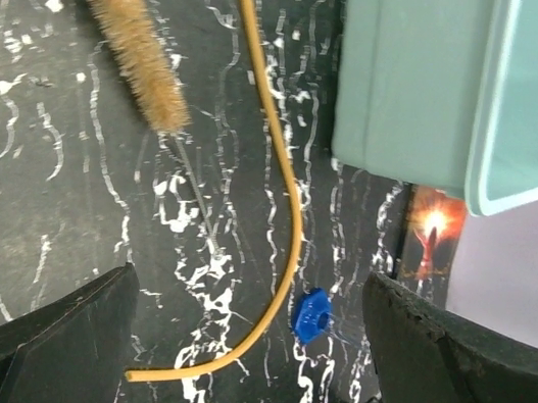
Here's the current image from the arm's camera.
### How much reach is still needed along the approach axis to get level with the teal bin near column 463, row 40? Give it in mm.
approximately 203mm

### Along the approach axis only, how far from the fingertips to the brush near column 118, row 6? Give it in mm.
approximately 141mm

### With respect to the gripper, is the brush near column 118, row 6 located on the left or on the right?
left

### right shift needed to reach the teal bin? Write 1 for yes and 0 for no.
1

